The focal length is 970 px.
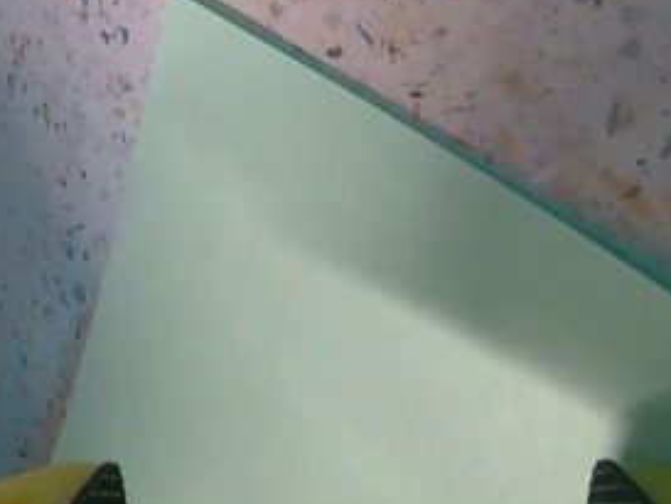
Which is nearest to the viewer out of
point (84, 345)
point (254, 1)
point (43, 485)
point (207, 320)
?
point (43, 485)

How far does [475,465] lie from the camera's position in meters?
0.108

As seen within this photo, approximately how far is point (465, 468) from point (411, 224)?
0.028m

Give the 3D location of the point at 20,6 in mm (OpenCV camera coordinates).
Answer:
(-50, -39, 149)

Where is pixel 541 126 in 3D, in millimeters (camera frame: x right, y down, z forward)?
(20, -12, 91)

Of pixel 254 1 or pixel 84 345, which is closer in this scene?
pixel 254 1

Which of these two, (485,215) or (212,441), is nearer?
(485,215)

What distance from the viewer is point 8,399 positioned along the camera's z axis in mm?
183

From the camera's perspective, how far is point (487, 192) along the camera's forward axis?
9.7 centimetres

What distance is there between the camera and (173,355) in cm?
14.2

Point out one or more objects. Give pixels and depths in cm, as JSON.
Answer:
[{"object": "paper", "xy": [367, 367], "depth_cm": 11.6}]

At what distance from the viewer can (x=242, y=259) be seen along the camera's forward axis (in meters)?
0.127

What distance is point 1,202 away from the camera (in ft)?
0.548

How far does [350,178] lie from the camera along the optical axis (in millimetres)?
110

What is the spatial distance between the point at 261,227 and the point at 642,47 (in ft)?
0.183

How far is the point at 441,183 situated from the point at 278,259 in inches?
1.12

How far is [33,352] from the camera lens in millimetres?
172
